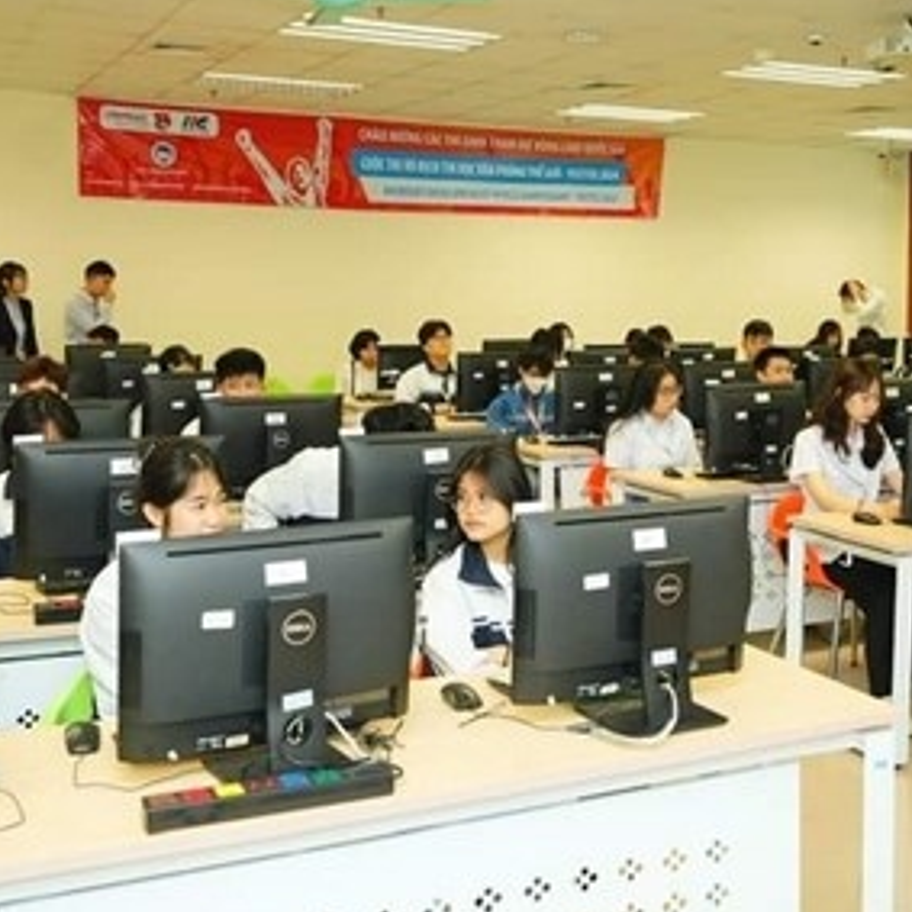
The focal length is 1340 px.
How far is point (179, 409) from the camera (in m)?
5.527
